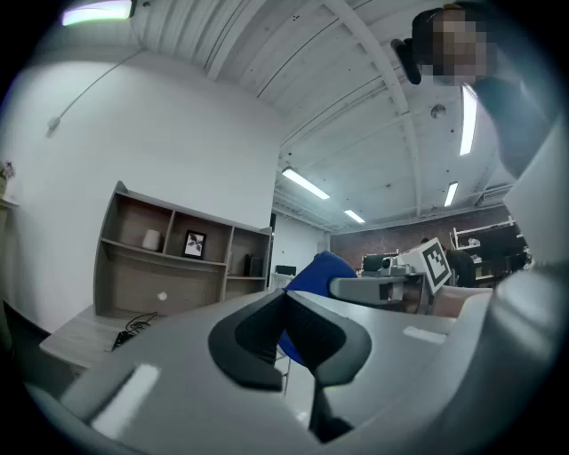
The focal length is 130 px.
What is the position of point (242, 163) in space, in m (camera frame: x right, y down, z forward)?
(-0.337, -0.503, 0.997)

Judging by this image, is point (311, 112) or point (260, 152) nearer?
point (260, 152)

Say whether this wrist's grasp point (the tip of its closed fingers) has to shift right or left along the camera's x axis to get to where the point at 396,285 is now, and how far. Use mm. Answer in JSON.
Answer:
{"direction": "right", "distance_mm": 135}

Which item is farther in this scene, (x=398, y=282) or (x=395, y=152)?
(x=395, y=152)

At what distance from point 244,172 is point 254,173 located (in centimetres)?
9.3

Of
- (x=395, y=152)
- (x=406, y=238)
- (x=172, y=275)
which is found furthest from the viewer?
(x=406, y=238)

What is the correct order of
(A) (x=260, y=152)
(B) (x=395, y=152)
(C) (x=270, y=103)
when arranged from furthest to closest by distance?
(B) (x=395, y=152) → (C) (x=270, y=103) → (A) (x=260, y=152)

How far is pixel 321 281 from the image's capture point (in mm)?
165

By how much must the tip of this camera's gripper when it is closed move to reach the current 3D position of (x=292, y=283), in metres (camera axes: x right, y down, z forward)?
(0.003, 0.021, 0.053)

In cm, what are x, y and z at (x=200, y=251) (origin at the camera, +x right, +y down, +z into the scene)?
(-45.8, 14.2, 65.8)

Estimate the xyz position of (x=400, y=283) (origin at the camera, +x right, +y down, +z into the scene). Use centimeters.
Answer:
(15.1, 7.5, 13.3)

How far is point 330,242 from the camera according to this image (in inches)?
245.85

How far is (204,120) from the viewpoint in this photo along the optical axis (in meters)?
0.815

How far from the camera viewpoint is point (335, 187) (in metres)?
3.116

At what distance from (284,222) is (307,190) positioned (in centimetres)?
194.9

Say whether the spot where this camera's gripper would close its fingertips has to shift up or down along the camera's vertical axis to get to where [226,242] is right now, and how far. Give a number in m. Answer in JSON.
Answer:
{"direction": "down", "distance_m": 0.040}

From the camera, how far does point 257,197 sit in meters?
1.045

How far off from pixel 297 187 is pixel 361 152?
170.9cm

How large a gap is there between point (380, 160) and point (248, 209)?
8.630ft

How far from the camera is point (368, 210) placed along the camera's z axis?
4001 millimetres

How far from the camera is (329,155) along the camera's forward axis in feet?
7.223

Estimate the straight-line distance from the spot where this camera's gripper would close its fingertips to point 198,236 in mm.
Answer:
763

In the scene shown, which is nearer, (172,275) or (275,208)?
(172,275)

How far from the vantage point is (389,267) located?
179 millimetres

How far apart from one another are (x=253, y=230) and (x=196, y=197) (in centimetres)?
42.4

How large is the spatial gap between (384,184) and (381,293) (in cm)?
359.8

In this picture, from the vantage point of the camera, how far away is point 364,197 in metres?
3.372
